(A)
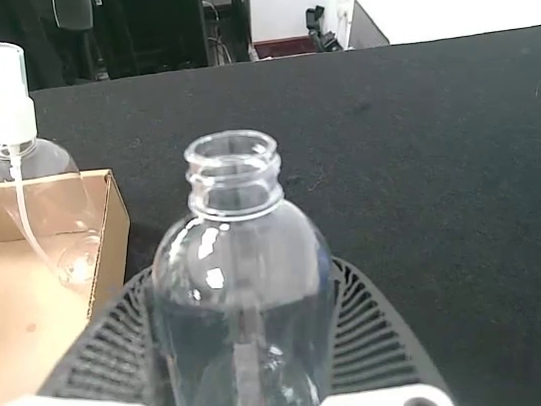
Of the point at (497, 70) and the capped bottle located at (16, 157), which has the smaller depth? the capped bottle located at (16, 157)
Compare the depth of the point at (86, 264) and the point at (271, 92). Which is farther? the point at (271, 92)
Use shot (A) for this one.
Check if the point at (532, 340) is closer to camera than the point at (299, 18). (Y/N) Y
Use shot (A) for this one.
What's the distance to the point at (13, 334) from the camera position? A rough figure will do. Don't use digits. ten inches
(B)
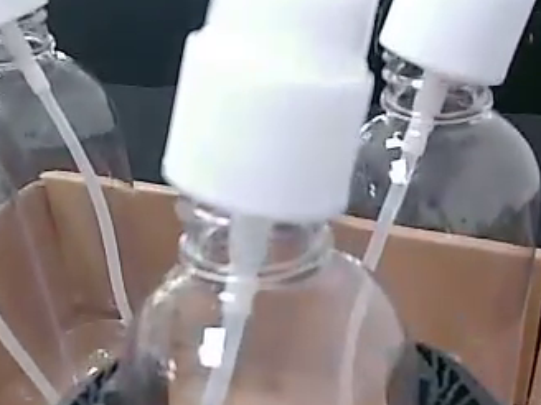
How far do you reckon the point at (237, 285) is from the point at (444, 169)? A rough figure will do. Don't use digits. two inches
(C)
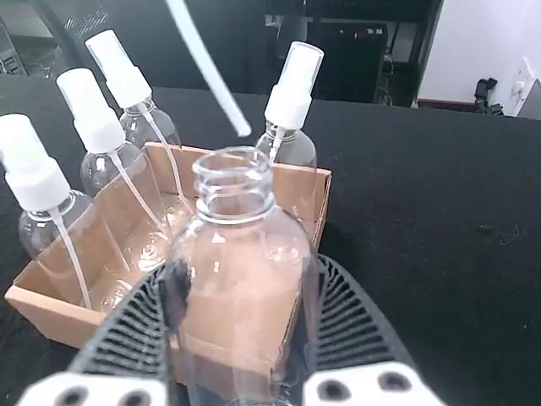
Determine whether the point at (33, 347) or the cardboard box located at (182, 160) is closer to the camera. the point at (33, 347)
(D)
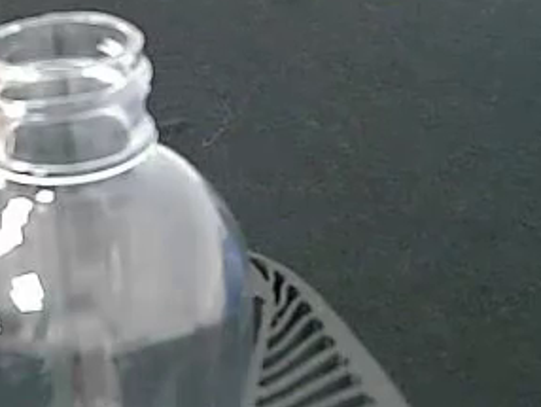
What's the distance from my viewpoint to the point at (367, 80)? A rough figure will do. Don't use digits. fourteen inches
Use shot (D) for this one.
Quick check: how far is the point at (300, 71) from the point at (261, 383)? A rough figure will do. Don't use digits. ten inches
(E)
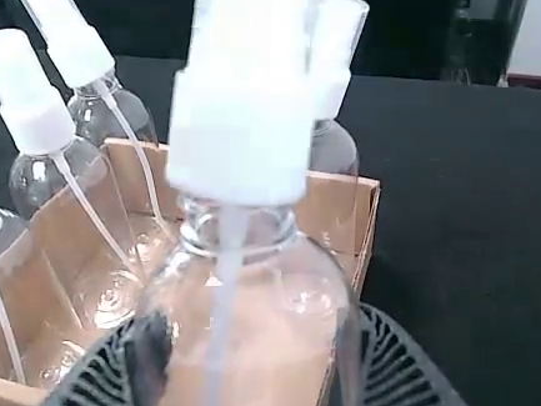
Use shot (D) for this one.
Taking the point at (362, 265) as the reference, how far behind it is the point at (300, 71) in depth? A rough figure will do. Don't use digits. two inches
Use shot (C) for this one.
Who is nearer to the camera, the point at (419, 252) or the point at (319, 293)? the point at (319, 293)
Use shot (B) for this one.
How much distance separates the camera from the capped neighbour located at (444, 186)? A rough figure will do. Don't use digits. five inches
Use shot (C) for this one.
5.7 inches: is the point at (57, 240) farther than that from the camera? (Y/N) Y
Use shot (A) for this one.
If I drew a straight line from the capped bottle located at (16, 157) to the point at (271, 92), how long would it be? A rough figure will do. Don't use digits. nine inches
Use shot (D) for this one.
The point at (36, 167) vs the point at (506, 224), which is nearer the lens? the point at (36, 167)
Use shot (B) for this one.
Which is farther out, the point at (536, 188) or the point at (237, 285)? the point at (536, 188)
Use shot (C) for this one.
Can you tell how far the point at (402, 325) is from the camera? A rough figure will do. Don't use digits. nine inches
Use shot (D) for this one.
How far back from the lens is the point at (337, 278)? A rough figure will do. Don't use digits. twelve inches
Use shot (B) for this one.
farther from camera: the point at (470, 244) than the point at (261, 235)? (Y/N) Y
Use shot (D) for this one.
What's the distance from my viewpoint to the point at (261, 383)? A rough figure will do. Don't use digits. four inches
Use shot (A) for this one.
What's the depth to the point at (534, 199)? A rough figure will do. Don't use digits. twelve inches
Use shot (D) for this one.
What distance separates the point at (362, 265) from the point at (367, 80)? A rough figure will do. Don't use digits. four inches
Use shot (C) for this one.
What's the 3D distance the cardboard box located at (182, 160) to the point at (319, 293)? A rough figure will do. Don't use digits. eight inches
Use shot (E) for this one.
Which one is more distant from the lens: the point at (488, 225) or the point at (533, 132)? the point at (533, 132)
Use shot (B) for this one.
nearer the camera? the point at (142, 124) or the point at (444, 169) the point at (444, 169)
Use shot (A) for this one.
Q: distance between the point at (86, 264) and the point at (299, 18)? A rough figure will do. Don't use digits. sixty inches
